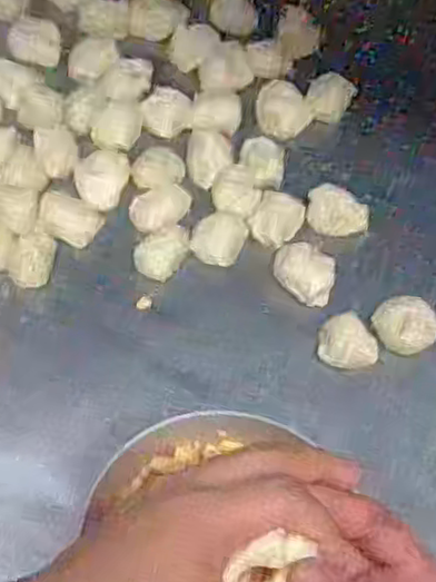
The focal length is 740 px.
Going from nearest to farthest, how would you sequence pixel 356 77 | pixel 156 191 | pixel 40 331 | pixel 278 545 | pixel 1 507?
pixel 278 545
pixel 1 507
pixel 40 331
pixel 156 191
pixel 356 77

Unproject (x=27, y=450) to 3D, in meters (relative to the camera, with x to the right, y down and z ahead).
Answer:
(-0.142, 0.118, 0.530)

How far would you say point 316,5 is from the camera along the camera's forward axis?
2.416ft

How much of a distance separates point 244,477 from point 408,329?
0.316 m

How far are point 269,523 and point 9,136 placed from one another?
453mm

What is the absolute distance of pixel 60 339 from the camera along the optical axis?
1.875 ft

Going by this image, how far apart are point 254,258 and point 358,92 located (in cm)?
19.2

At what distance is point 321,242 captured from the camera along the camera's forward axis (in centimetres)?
63.6

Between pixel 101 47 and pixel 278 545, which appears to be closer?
pixel 278 545

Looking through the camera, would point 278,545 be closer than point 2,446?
Yes

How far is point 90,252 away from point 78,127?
0.382 feet

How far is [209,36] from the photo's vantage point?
28.17 inches

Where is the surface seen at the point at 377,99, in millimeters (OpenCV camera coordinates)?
(136, -163, 697)

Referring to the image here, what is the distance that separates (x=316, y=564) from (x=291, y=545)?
13 millimetres

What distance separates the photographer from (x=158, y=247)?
24.13 inches

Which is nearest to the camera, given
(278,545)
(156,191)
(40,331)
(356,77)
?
(278,545)

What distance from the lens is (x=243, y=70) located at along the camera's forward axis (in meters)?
0.701

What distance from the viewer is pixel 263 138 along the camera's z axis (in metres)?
0.672

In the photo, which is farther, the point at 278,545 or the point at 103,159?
the point at 103,159

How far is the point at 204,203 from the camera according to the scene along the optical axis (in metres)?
0.631

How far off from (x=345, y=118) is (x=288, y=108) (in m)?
0.050

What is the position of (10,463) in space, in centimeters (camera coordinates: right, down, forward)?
(-15.3, 12.7, 52.5)

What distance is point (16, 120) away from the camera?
644 mm
